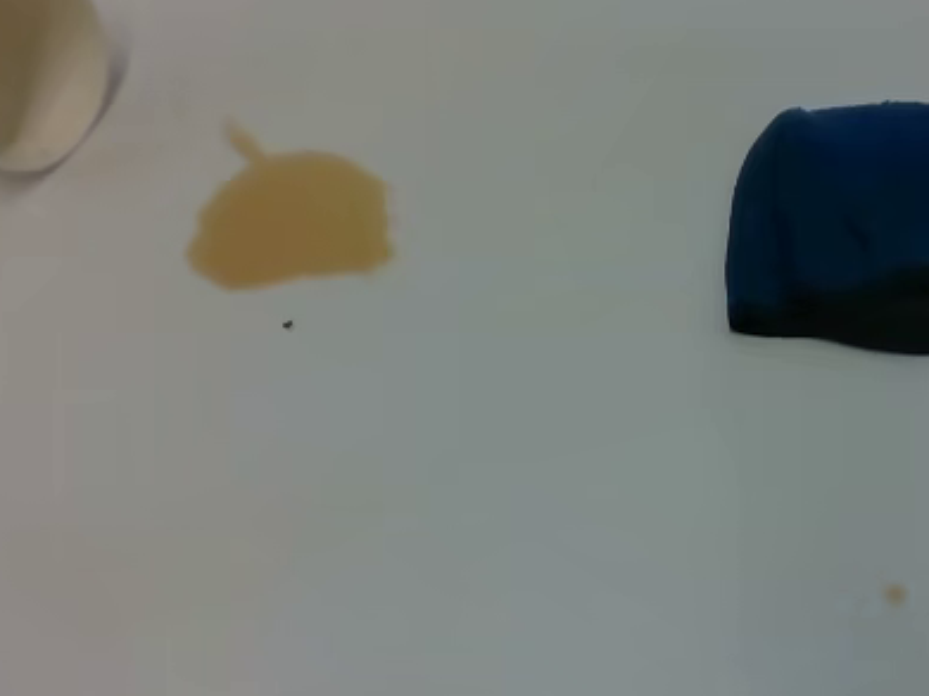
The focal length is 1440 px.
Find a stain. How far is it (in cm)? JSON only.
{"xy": [302, 214], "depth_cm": 61.7}
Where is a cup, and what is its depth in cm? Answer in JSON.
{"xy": [17, 48], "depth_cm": 62.7}
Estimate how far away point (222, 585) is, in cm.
52.5
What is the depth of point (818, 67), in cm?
65.6
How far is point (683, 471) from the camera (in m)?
0.545
